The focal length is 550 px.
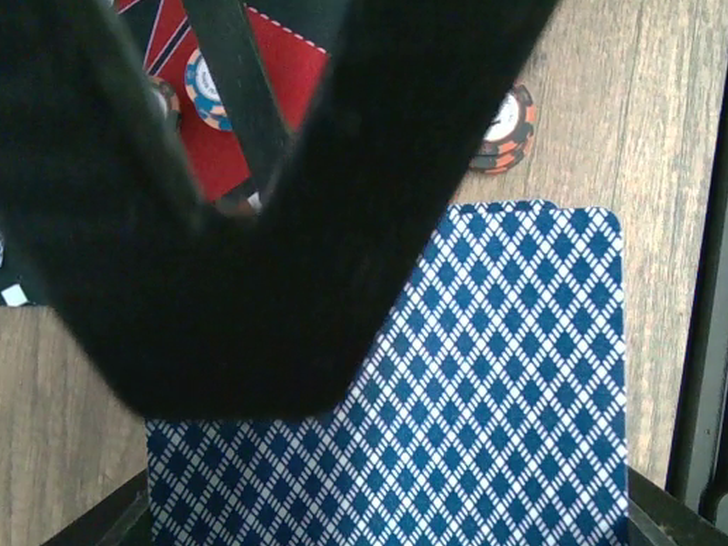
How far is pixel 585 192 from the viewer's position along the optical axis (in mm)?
256

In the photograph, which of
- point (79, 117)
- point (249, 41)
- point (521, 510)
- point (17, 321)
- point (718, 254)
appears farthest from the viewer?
point (17, 321)

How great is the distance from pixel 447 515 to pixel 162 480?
0.035m

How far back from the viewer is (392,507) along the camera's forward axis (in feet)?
0.219

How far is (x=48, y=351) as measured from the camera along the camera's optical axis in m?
0.307

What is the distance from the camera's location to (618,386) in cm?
6.5

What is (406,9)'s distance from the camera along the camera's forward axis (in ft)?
0.093

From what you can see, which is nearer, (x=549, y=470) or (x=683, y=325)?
(x=549, y=470)

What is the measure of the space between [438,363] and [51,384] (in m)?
0.302

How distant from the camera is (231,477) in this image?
0.068 meters

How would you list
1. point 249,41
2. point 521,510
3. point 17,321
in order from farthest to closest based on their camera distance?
point 17,321 > point 249,41 > point 521,510

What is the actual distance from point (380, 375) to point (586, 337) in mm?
25

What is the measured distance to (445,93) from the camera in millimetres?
30

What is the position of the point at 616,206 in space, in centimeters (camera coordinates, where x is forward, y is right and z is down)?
(25.3, 11.8, -3.1)

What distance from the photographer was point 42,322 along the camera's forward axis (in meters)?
0.309

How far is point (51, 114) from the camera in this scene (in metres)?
0.030

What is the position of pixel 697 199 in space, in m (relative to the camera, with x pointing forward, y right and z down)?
(0.246, 0.154, -0.034)

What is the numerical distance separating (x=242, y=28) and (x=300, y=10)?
0.661 ft

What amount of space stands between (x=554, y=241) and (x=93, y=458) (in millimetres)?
303

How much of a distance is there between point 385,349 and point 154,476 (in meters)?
0.032

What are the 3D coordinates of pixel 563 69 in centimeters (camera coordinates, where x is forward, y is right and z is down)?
(26.1, 9.7, -9.8)

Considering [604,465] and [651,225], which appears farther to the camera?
[651,225]
